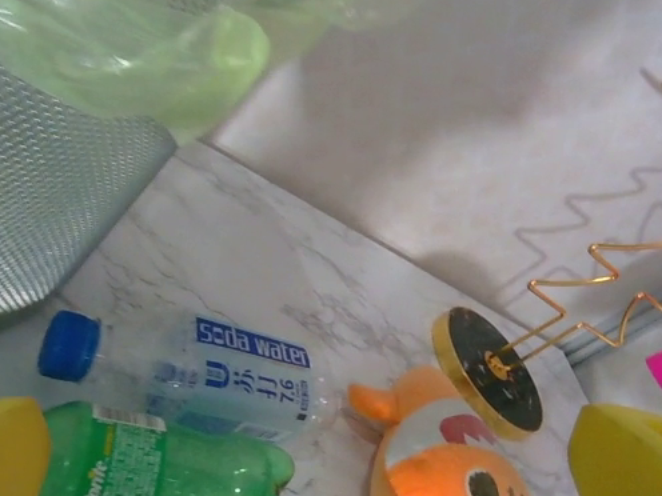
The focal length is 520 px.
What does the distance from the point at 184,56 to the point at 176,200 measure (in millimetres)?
301

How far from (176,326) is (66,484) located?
9.4 cm

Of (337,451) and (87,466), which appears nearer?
(87,466)

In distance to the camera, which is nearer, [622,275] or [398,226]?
[398,226]

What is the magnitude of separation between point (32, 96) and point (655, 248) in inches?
29.98

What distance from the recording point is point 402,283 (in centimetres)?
59.4

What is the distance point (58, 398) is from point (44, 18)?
19.9 cm

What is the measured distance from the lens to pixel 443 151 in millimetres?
551

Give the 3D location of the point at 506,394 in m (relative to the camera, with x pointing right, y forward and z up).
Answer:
(0.183, 0.549, -0.153)

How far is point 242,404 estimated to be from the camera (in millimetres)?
264

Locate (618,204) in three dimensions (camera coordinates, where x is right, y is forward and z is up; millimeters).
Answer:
(342, 640, 51)

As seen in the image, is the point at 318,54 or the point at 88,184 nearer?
the point at 88,184

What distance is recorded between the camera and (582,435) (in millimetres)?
93

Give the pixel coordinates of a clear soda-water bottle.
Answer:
[199,368]

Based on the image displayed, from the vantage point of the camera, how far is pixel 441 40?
0.467 metres

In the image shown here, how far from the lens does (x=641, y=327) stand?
789mm

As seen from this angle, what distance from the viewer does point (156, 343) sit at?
0.825 ft

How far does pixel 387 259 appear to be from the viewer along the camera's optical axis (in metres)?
0.607
